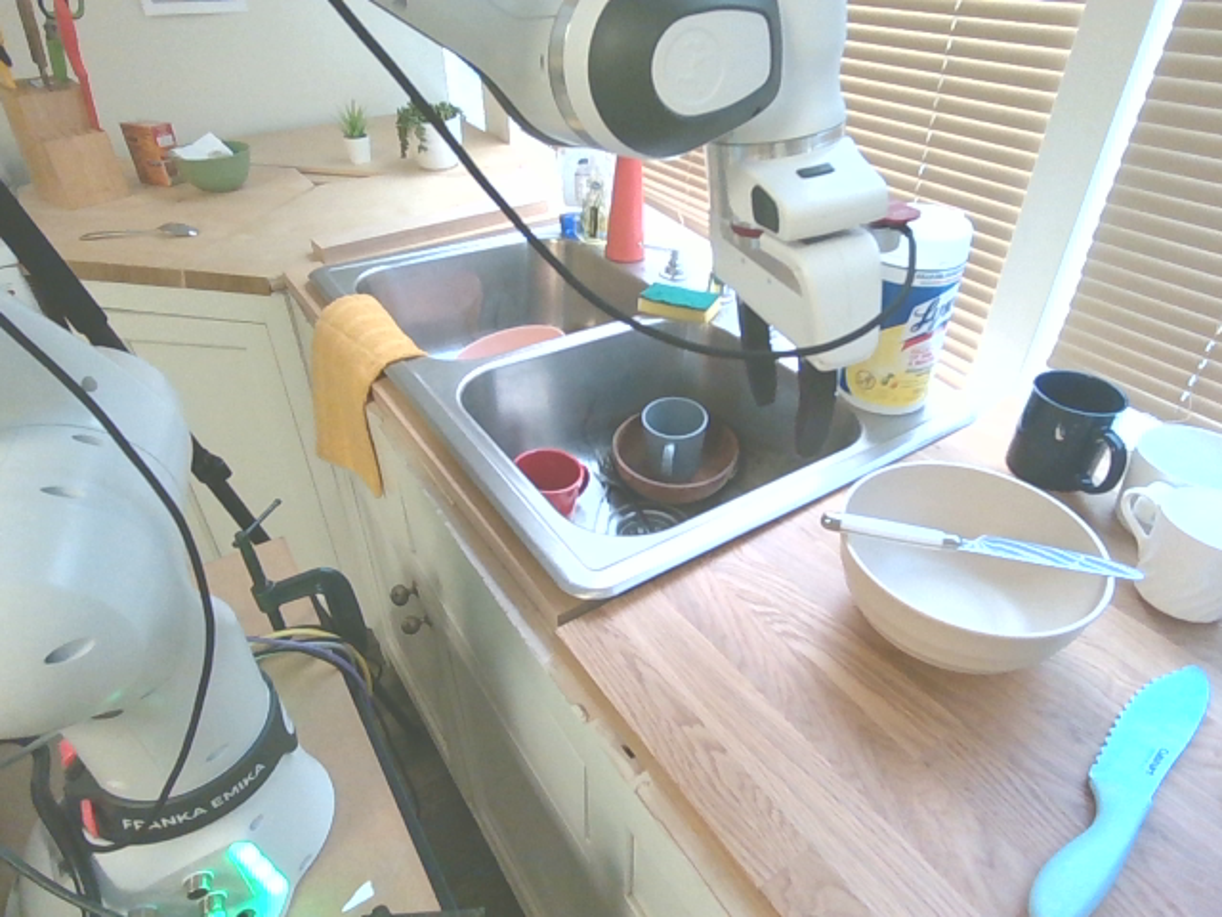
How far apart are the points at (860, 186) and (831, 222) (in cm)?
2.7
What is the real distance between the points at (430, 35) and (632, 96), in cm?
14.0
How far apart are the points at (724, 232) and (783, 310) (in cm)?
11.2
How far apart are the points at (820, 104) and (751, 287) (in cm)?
13.5
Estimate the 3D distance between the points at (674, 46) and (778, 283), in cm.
17.2
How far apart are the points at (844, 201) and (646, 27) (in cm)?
14.3
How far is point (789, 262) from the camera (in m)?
0.469
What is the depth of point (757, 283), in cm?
52.6
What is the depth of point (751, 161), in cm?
44.7
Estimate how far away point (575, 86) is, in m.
0.395
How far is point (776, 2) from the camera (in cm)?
37.7
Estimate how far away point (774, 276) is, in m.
0.492
